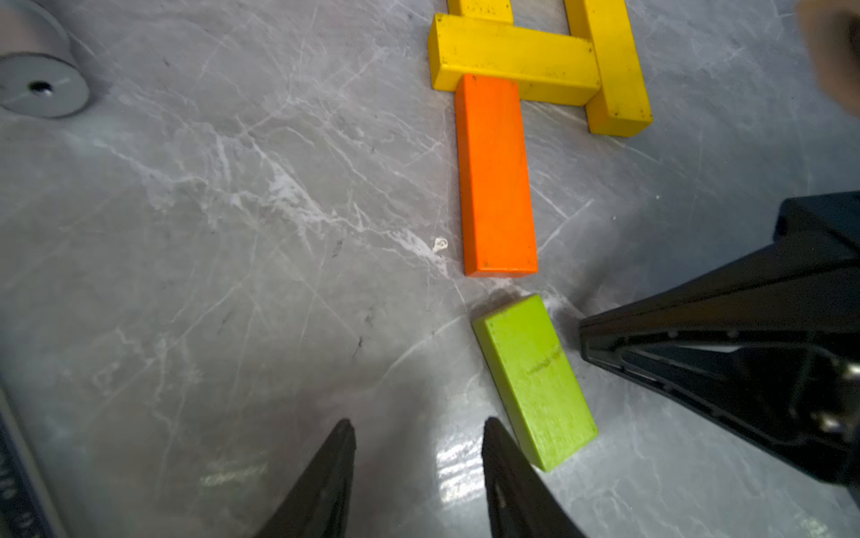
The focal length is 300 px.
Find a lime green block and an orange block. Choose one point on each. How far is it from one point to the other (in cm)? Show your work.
Lime green block: pixel (553, 424), depth ≈ 11.9 cm
Orange block: pixel (500, 245), depth ≈ 12.8 cm
Offset across the image ≈ 6.9 cm
Depth offset = 12.8 − 11.9 = 0.9 cm
Distance = √(offset across the image² + depth offset²) = √(6.9² + 0.9²) = 7.0 cm
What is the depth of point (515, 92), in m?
0.148
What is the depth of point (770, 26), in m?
0.241
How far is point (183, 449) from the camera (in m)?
0.101
